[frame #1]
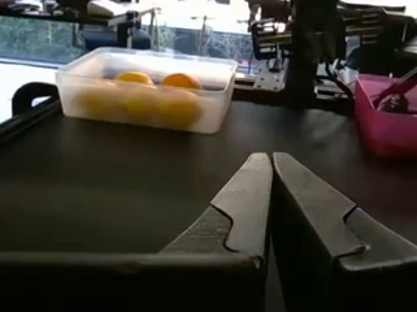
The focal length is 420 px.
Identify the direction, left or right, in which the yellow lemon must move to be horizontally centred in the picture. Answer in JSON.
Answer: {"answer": "right"}
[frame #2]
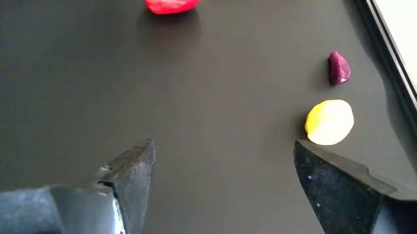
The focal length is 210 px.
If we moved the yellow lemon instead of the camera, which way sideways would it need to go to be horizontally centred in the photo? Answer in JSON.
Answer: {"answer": "left"}
